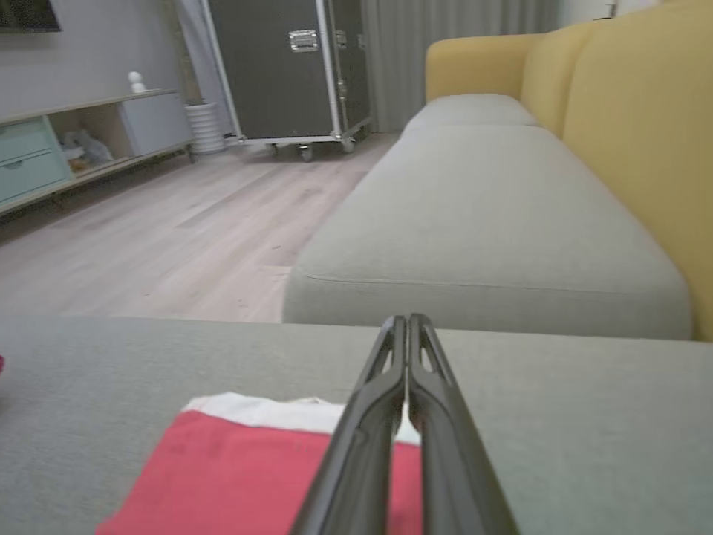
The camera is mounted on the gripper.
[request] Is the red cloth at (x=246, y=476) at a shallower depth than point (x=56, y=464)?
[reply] yes
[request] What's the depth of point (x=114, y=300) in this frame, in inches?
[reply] 48.0 inches
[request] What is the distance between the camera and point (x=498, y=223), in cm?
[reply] 53.3 centimetres
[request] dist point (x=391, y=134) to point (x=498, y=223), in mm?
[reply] 2839 millimetres
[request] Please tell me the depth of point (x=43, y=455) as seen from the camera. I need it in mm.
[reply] 242 millimetres
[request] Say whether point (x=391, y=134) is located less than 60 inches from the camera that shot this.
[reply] no
